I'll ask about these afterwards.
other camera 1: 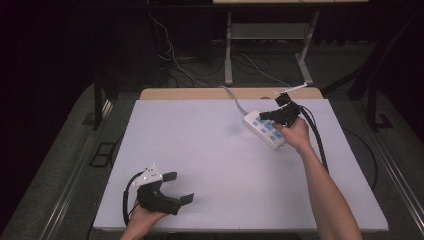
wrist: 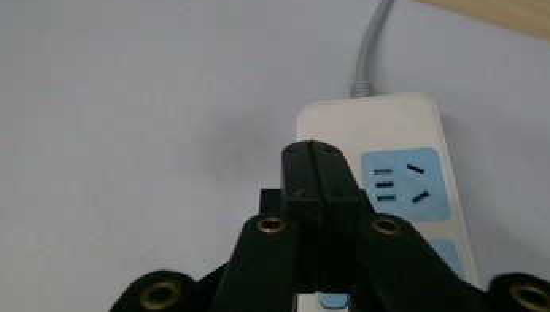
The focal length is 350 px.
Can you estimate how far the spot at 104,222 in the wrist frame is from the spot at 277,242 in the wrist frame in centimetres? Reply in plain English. 18cm or so.
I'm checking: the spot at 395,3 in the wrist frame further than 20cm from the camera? Yes.
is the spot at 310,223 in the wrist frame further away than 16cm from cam No.
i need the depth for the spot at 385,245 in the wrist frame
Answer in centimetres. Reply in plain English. Looks like 7cm.
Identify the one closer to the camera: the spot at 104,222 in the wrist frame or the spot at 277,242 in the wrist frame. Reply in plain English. That would be the spot at 277,242 in the wrist frame.
